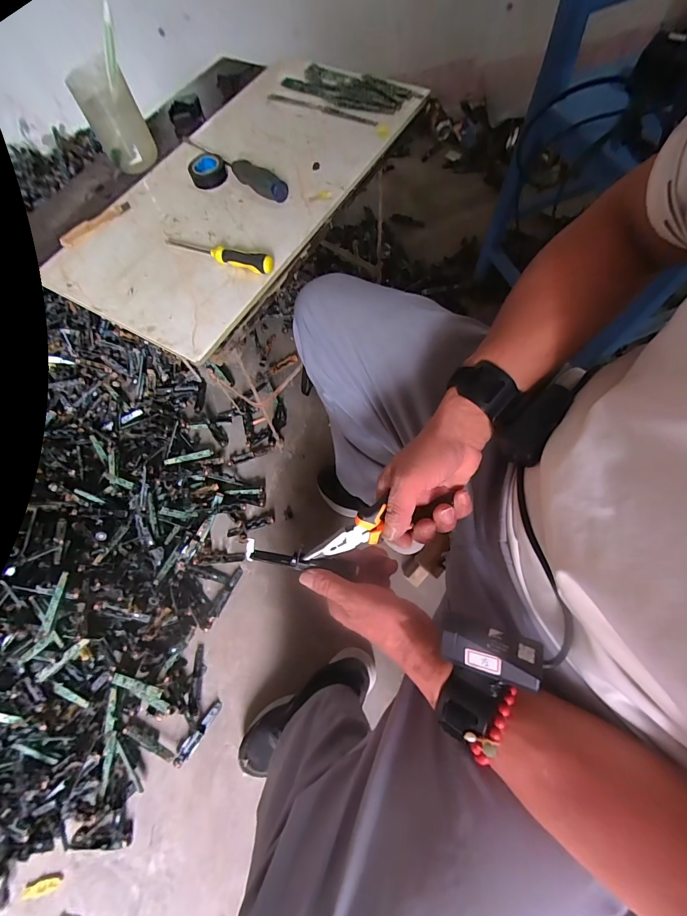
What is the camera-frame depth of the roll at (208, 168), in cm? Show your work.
Opposite edges: (188, 170), (227, 170)
Real size parallel to the image plane ~ 5.8 cm
Size in pixels = 227 - 188 = 39 px
Focal length ~ 380 px
Depth = focal length * real size / size in pixels = 380 * 5.8 / 39 = 56.5 cm
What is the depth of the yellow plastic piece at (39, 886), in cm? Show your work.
Opposite edges: (21, 895), (63, 880)
Real size parallel to the image plane ~ 7.2 cm
Size in pixels = sqrt((63 - 21)**2 + (895 - 880)**2) = 45 px
Depth = focal length * real size / size in pixels = 380 * 7.2 / 45 = 60.8 cm
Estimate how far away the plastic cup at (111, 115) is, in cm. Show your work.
Opposite edges: (85, 62), (147, 170)
Real size parallel to the image plane ~ 18.4 cm
Size in pixels = sqrt((147 - 85)**2 + (170 - 62)**2) = 125 px
Depth = focal length * real size / size in pixels = 380 * 18.4 / 125 = 55.9 cm
